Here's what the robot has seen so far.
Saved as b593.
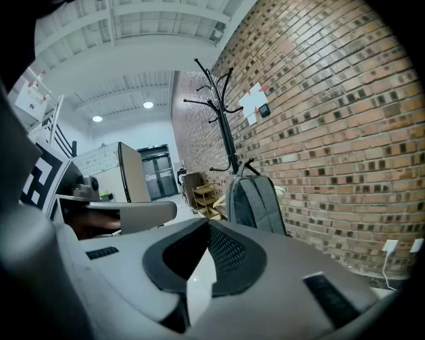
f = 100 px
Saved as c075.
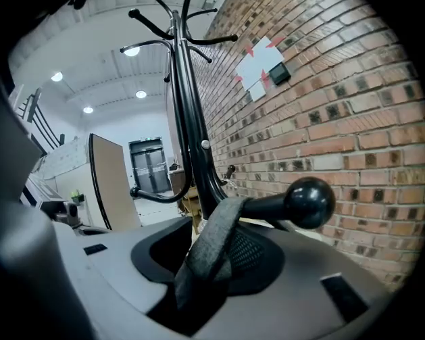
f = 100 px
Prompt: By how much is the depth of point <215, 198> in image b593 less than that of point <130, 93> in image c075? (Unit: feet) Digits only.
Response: 5.4

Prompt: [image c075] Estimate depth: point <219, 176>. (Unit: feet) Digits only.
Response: 3.5

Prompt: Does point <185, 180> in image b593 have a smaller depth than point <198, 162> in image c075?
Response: no

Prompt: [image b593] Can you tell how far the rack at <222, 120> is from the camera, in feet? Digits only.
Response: 1.7

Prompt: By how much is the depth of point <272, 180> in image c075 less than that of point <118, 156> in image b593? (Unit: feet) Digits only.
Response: 2.2

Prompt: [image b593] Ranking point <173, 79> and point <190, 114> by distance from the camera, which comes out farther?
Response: point <173, 79>

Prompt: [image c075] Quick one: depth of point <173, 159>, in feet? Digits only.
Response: 15.4

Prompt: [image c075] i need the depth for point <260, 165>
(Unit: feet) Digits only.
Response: 1.9

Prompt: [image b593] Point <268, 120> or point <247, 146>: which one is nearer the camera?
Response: point <268, 120>

